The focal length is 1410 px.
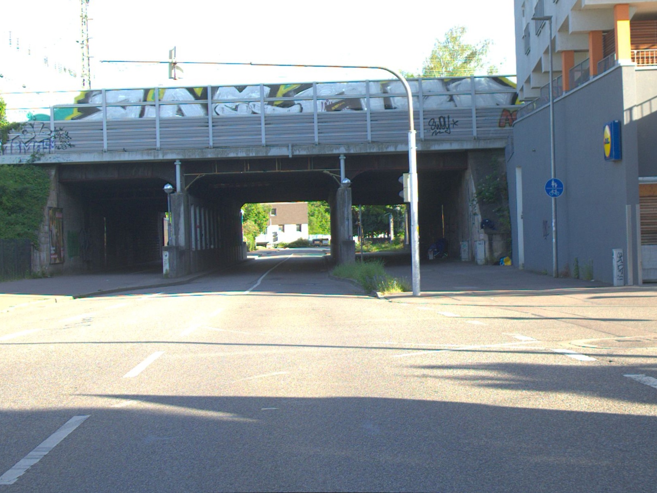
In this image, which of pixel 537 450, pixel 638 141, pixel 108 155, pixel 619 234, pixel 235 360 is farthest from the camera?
pixel 108 155

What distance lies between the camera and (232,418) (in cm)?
1161

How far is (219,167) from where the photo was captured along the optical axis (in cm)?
6854

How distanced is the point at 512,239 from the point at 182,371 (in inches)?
1834

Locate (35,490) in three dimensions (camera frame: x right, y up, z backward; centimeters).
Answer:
(-178, -147, -852)

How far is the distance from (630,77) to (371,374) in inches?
914

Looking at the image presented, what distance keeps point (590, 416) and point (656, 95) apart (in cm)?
2646

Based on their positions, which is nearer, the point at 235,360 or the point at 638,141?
the point at 235,360

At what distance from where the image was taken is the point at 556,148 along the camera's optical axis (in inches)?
1871

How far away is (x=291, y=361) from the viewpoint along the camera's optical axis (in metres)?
16.5

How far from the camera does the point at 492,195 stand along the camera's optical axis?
6347 centimetres

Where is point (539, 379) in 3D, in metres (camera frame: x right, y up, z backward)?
(2.09, -1.32, -14.00)

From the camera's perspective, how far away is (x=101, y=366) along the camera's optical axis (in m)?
16.7

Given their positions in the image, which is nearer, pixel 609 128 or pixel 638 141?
pixel 638 141

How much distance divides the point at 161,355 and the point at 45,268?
44669 millimetres

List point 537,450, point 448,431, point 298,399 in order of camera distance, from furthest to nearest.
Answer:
point 298,399
point 448,431
point 537,450

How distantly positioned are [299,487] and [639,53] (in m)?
29.2

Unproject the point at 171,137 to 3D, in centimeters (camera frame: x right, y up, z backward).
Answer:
(-746, 512, -6674)

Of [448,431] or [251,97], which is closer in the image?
[448,431]

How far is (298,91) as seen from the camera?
66815mm

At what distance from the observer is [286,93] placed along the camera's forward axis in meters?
66.8

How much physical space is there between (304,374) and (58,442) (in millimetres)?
4875

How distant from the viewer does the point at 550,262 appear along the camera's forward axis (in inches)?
1949
